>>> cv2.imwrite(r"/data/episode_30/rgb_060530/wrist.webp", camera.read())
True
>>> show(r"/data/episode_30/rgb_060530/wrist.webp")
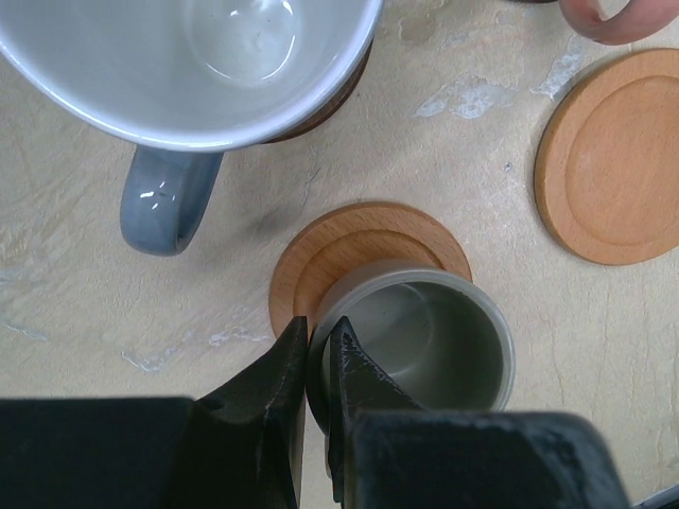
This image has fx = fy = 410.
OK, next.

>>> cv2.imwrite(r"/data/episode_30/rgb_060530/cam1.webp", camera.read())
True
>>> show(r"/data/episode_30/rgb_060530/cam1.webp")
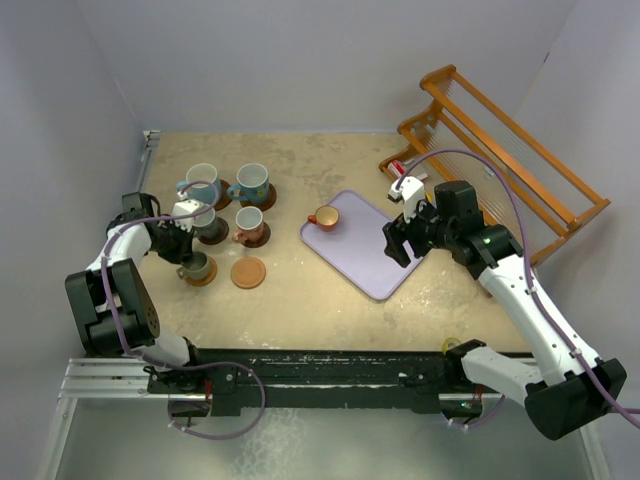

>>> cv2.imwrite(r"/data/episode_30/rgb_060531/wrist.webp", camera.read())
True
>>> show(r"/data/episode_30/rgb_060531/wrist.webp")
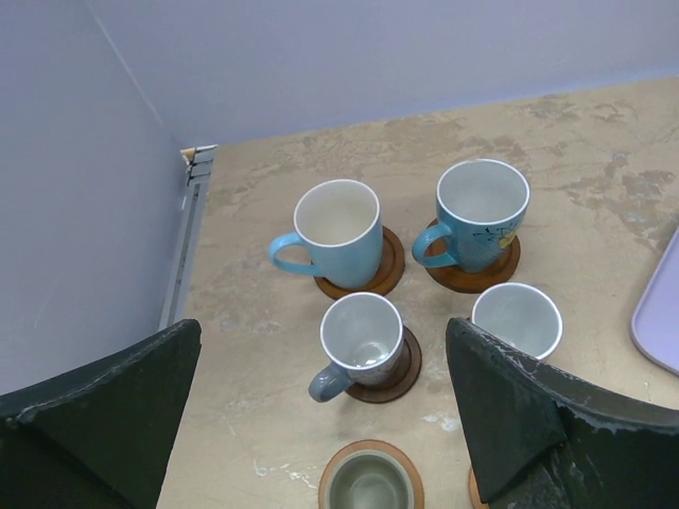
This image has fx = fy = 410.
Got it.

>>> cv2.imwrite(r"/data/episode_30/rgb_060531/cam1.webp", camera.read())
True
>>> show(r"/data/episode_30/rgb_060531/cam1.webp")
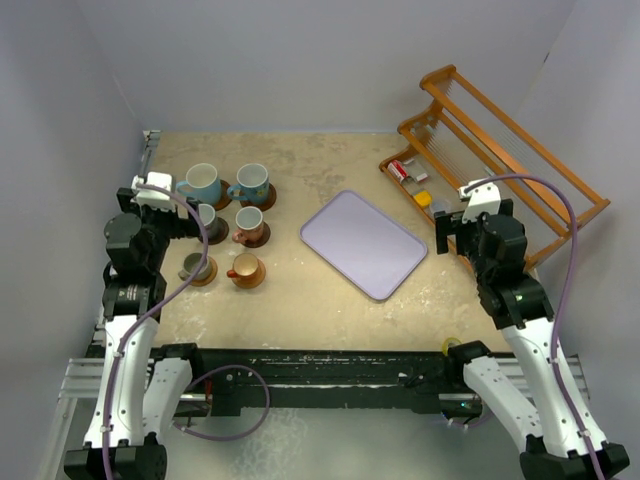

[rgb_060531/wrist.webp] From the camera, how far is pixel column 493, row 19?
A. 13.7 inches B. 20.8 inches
B.
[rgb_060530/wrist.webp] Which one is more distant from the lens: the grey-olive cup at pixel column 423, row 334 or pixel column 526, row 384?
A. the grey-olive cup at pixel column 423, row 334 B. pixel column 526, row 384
B.
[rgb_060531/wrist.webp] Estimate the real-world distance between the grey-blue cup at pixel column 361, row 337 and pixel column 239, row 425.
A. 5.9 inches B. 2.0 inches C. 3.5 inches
A.
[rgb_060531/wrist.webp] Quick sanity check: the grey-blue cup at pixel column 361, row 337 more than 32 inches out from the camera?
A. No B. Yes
A.
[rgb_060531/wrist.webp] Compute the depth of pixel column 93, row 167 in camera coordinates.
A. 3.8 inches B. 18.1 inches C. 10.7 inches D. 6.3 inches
B.
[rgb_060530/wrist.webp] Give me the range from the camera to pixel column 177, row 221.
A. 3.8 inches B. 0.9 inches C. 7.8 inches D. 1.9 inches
A.
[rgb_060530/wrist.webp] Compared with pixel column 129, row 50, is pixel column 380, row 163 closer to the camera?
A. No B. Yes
A.
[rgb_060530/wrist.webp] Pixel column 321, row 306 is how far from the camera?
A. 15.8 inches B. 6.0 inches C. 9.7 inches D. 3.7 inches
B.
